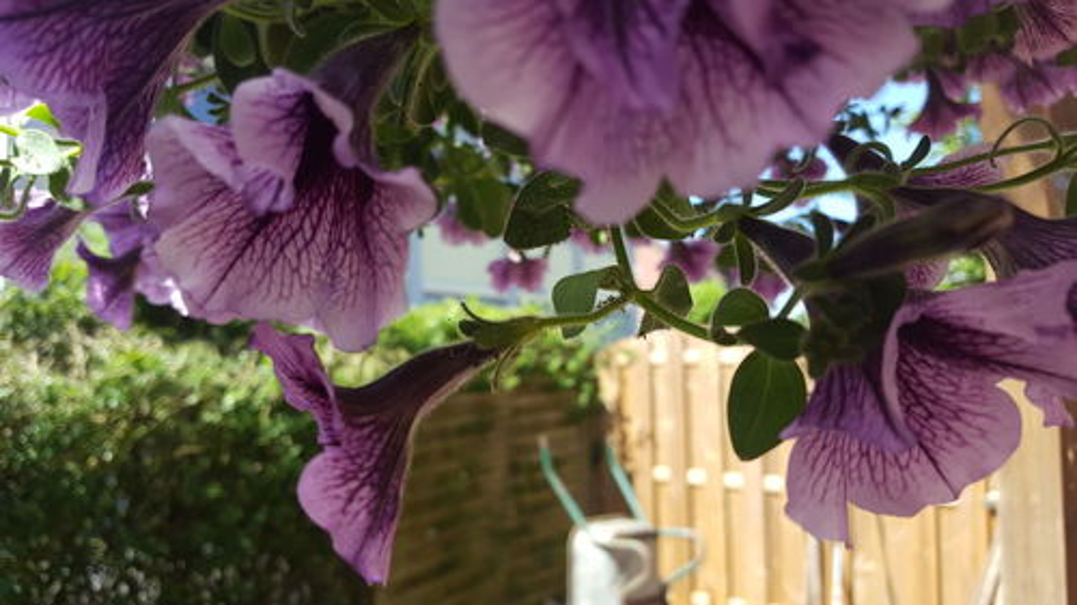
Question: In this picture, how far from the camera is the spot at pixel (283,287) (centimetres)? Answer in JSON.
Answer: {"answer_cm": 33.4}

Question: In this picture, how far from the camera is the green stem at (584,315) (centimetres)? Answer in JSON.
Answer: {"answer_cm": 40.2}

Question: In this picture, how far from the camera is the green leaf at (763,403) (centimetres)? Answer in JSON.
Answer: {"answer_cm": 35.8}

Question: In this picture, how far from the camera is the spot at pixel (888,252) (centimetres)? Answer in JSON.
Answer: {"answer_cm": 29.3}

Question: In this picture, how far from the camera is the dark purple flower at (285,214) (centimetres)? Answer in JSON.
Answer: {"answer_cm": 32.9}

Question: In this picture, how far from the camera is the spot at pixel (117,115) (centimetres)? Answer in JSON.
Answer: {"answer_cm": 34.3}

